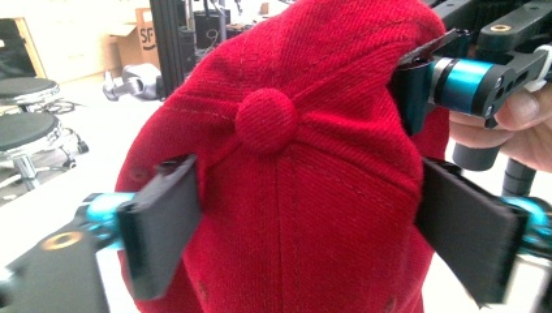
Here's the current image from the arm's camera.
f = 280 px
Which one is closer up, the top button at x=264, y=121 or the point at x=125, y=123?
the top button at x=264, y=121

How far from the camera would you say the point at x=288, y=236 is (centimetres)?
8.7 cm

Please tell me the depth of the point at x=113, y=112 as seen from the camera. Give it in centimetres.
215.9 cm

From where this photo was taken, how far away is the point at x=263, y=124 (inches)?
3.4 in

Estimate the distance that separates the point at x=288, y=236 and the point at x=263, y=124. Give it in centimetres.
3.5 cm

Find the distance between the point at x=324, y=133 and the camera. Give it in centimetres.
8.5 cm

